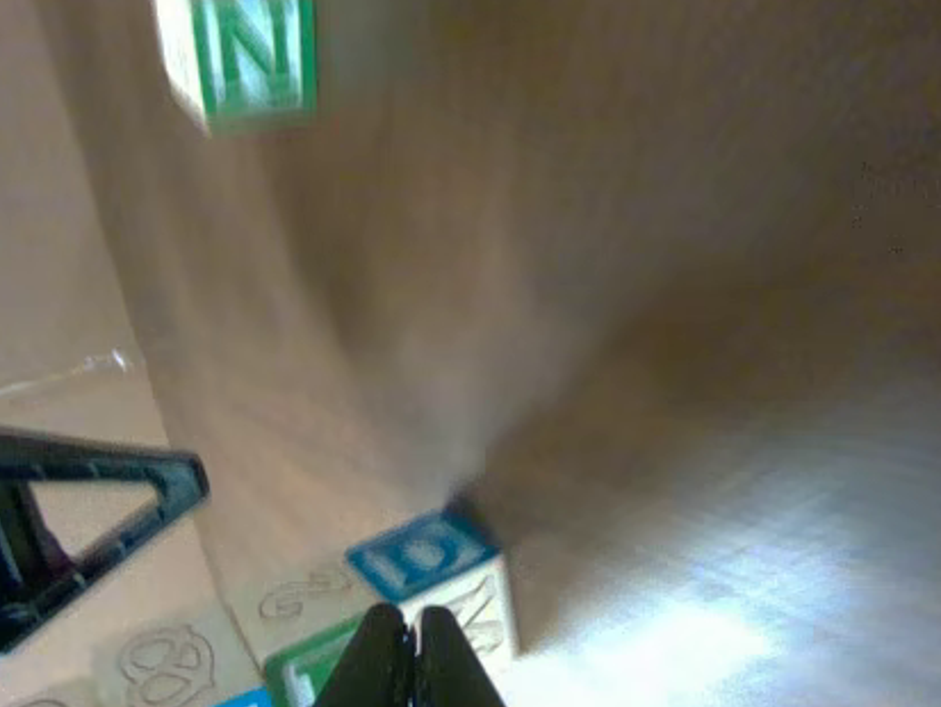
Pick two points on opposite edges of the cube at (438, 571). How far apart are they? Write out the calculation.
Physical span ~ 4.0 cm
Opposite edges: (396, 529), (516, 648)
Span in pixels = sqrt((516 - 396)**2 + (648 - 529)**2) = 169 px
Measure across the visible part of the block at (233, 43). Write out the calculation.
Physical span ~ 3.6 cm
Opposite edges: (159, 47), (312, 39)
Span in pixels = sqrt((312 - 159)**2 + (47 - 39)**2) = 153 px
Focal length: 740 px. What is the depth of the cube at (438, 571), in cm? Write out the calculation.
Depth = focal length * physical span / span in pixels = 740 * 4.0 / 169 = 17.5 cm
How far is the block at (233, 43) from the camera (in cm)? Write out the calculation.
Depth = focal length * physical span / span in pixels = 740 * 3.6 / 153 = 17.4 cm
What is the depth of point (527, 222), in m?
0.125
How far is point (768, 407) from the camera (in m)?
0.093
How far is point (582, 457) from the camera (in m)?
0.132
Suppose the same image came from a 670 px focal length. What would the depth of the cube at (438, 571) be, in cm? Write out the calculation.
Depth = focal length * physical span / span in pixels = 670 * 4.0 / 169 = 15.9 cm
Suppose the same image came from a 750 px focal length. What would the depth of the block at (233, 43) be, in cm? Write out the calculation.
Depth = focal length * physical span / span in pixels = 750 * 3.6 / 153 = 17.6 cm
